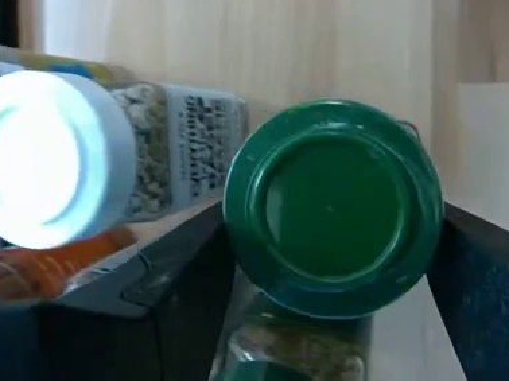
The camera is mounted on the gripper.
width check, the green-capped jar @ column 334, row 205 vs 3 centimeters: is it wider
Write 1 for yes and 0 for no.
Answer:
1
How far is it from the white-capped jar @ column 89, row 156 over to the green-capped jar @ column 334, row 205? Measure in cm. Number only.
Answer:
6.1
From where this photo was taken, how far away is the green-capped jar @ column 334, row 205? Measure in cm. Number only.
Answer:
8.3
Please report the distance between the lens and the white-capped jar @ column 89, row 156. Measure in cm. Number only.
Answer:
10.4
